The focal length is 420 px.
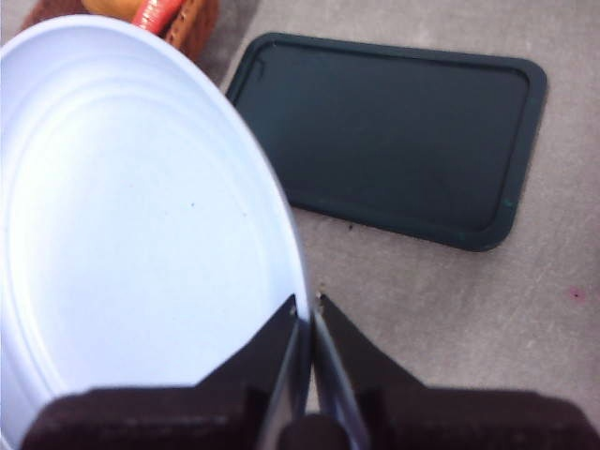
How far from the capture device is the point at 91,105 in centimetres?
16.5

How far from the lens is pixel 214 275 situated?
0.513 feet

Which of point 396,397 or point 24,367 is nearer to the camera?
point 396,397

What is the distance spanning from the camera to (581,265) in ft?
0.94

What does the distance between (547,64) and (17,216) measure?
0.38 m

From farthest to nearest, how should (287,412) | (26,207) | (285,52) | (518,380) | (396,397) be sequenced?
1. (285,52)
2. (518,380)
3. (26,207)
4. (287,412)
5. (396,397)

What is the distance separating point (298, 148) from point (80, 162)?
21.6 centimetres

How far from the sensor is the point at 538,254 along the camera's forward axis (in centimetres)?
29.4

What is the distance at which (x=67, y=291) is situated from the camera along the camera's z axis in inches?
7.39

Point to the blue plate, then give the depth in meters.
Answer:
[132, 235], 0.171 meters

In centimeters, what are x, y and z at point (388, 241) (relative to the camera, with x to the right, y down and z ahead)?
(6.2, 1.4, 32.4)

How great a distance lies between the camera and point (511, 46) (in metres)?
0.35

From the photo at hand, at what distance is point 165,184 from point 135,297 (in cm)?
5.1

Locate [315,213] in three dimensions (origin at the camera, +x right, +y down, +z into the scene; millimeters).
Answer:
(7, -9, 348)

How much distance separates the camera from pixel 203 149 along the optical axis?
0.483 feet

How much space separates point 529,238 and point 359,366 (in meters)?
0.26

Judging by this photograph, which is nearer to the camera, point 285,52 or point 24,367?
point 24,367

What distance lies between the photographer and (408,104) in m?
0.36
